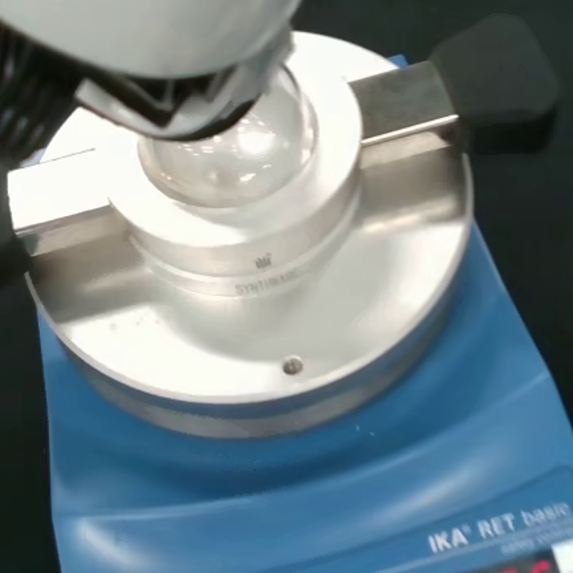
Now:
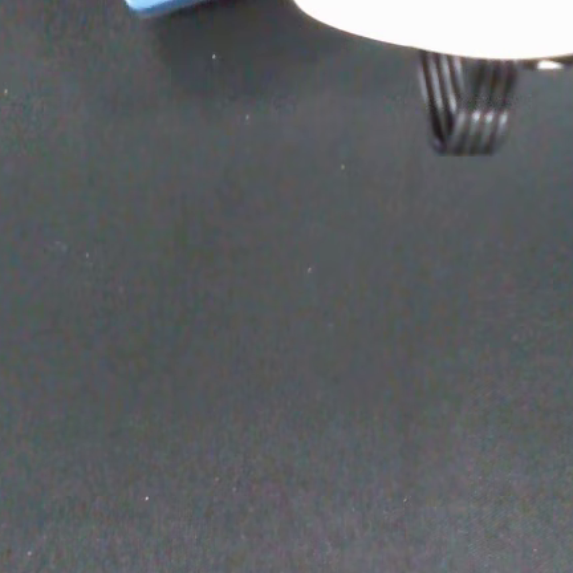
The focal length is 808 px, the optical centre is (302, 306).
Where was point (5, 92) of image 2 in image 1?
out of view
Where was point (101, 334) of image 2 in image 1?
out of view
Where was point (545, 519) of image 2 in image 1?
out of view
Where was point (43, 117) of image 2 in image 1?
out of view
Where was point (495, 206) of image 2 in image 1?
out of view
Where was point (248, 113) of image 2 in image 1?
out of view
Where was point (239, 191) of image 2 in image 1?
out of view
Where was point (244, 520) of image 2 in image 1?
out of view
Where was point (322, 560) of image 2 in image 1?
out of view
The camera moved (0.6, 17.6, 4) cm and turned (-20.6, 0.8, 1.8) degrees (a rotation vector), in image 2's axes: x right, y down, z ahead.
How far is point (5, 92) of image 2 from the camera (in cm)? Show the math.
In image 1: out of view, so can't triangulate
Estimated depth ≈ 26.0 cm
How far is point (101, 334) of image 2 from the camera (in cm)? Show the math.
In image 1: out of view, so can't triangulate
Estimated depth ≈ 24.8 cm
